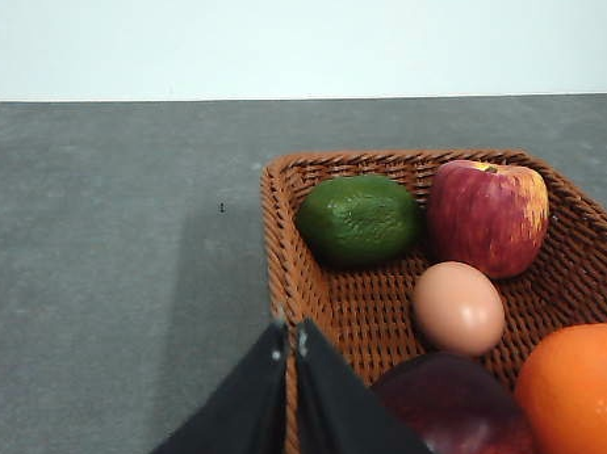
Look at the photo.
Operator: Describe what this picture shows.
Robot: A brown woven basket holding an avocado, an apple, an egg, an orange item and a dark purple item sits in front of a pale background, with dark gripper fingers at the bottom edge.
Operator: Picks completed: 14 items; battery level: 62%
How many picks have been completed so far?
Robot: So far, 14 items have been picked.
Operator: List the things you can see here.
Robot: Basket, green avocado, apple, egg, orange, dark purple item, gripper fingers
Operator: Of the spot at pixel [410, 57] and the spot at pixel [284, 276], which one is farther from the camera?
Robot: the spot at pixel [410, 57]
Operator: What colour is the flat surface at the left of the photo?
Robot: The flat surface on the left is dark grey.
Operator: What is the distance between the camera and the spot at pixel [55, 410]?
Robot: 29.5 cm
Operator: Does the egg near [457, 307] or the spot at pixel [350, 125] sit farther from the camera?
Robot: the spot at pixel [350, 125]
